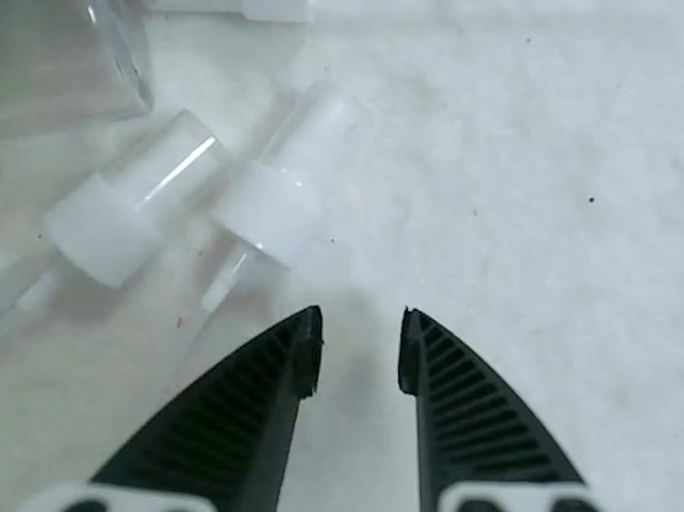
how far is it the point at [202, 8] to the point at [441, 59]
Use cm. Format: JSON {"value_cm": 6.4}
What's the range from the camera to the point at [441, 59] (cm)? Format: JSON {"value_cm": 15.1}
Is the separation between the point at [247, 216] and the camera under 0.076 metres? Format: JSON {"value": false}
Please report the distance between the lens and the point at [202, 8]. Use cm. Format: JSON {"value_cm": 14.7}
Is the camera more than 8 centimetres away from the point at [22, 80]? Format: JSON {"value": true}
